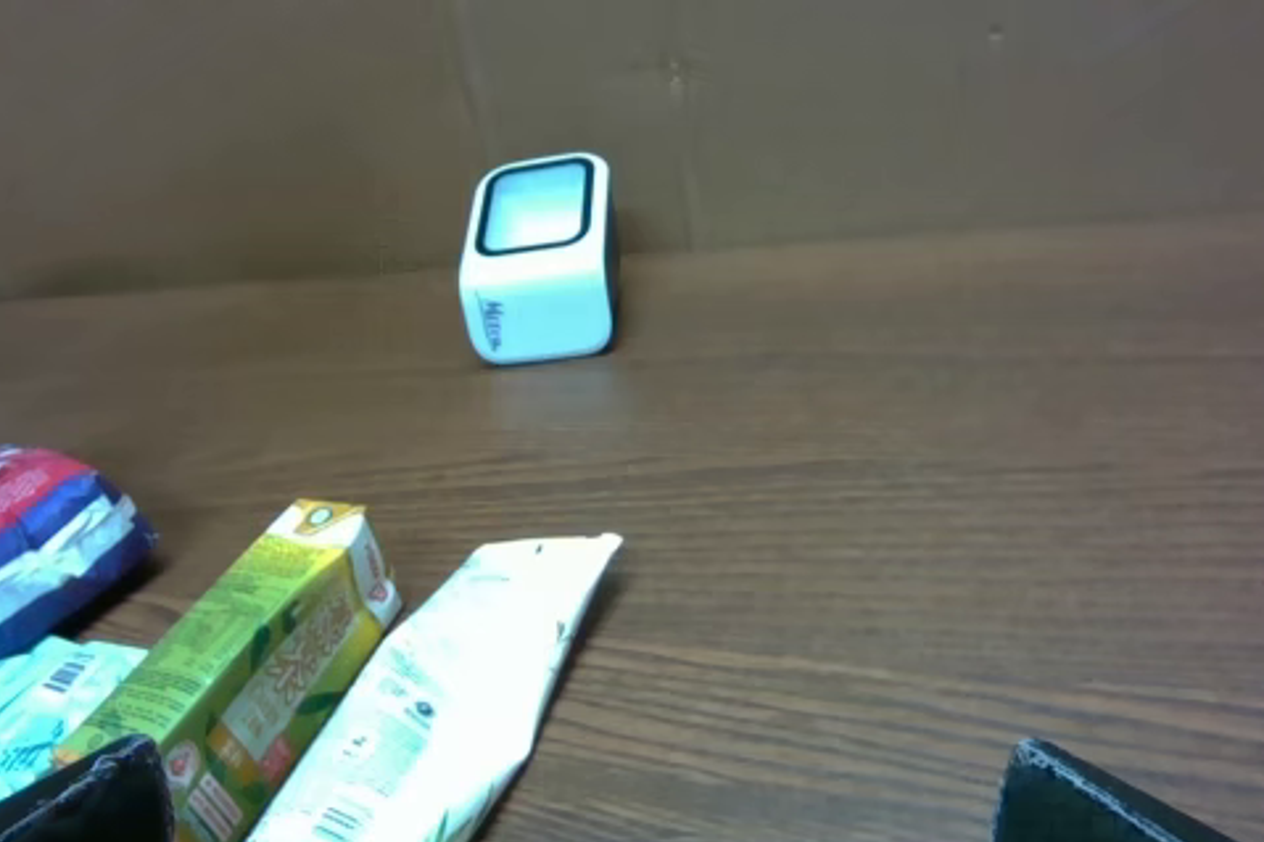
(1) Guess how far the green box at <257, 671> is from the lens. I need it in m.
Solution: 0.297 metres
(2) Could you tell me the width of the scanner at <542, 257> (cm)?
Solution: 9.5 centimetres
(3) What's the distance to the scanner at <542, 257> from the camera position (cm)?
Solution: 50.4 centimetres
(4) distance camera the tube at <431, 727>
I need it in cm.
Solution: 28.4 centimetres
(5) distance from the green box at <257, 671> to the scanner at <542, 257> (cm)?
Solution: 29.9 centimetres
